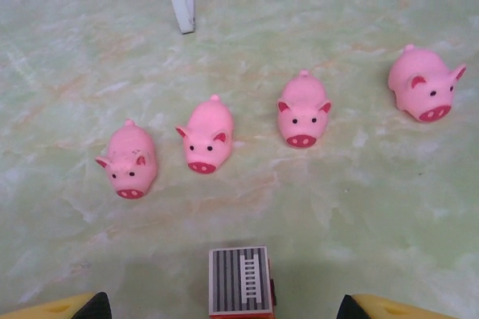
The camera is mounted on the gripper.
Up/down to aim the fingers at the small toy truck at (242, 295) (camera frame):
Down.
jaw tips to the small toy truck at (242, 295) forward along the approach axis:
2.4 cm.
